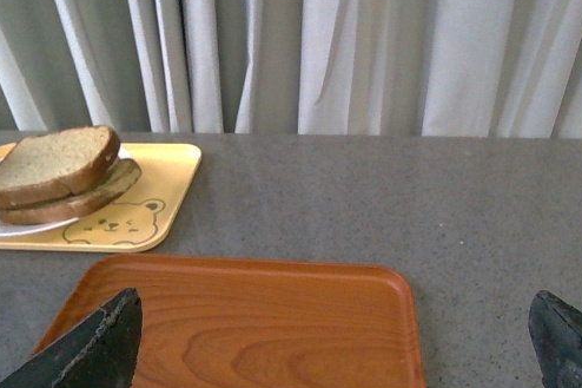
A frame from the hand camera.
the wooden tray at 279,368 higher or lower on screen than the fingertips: lower
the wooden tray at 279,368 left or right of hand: left
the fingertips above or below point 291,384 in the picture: above
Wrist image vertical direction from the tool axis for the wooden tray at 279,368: down
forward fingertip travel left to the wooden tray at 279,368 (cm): 17.5
